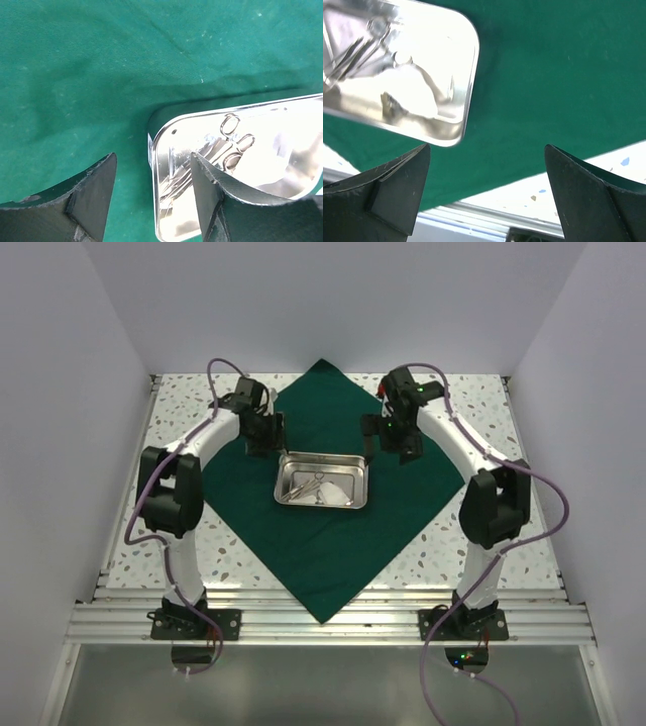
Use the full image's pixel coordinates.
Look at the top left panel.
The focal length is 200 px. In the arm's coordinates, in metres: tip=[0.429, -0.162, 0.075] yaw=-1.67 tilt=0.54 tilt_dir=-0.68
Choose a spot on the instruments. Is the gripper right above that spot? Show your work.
Instruments: pixel (232, 146)
Where the gripper would land: (138, 126)
Gap right in the image ≈ 0.120 m
Gap up in the image ≈ -0.045 m
Image right, in the arm's axes = (cos(yaw), sin(yaw)) = (cos(-1.67), sin(-1.67)) = (-0.099, -0.995)
Image up, in the arm's axes = (-sin(yaw), cos(yaw)) = (0.995, -0.099)
Move = gap right × image right + gap up × image up = 0.120 × (-0.099, -0.995) + (-0.045) × (0.995, -0.099) = (-0.057, -0.115) m
New position = tip + move = (0.429, -0.162) + (-0.057, -0.115) = (0.372, -0.277) m
Distance to move = √((-0.057)² + (-0.115)²) = 0.128 m
Lined up (within 0.02 m)? 0.128 ≥ 0.02, so no
